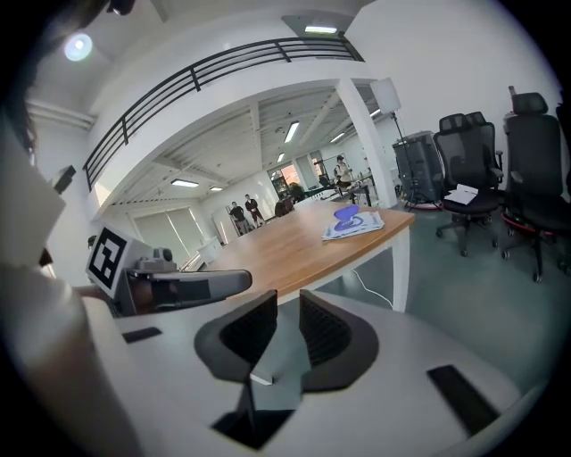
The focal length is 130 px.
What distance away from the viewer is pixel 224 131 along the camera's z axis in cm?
234.1

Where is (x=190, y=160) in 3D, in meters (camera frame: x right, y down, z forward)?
(-2.303, -1.577, 2.668)

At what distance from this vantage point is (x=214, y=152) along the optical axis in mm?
2968

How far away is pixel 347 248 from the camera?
0.41 m

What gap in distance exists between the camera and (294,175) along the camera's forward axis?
5032 mm

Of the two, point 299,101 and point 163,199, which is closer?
point 299,101

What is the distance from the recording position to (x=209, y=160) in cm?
323.3

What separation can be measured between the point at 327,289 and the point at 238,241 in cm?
96.9

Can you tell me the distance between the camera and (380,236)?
14.64 inches

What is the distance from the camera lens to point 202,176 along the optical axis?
141.89 inches

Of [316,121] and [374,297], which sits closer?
[374,297]

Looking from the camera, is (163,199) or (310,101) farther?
(163,199)

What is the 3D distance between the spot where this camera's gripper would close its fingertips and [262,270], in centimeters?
44.2

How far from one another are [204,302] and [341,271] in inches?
15.27

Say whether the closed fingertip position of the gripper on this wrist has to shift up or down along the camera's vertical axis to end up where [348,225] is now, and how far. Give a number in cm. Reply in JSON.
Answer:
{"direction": "up", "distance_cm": 5.4}

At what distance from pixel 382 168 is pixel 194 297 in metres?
2.59

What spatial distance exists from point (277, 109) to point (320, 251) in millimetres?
3201

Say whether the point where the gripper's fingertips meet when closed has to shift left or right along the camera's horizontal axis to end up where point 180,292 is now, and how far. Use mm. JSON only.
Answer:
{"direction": "left", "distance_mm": 91}

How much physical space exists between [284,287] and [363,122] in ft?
8.32

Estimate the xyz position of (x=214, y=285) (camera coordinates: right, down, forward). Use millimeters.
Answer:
(-70, 58, 116)

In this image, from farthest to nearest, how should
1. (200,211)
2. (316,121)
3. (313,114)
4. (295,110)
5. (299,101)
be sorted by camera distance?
1. (200,211)
2. (316,121)
3. (313,114)
4. (295,110)
5. (299,101)

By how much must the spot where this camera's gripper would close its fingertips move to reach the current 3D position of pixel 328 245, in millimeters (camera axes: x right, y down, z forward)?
(162, 18, 370)

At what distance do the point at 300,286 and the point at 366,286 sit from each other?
1002mm

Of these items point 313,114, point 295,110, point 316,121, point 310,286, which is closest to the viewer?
point 310,286

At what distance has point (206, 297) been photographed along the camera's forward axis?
10.9cm

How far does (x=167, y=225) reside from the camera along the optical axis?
408.6cm

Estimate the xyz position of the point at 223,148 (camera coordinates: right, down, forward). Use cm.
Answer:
(-161.3, -198.6, 302.5)
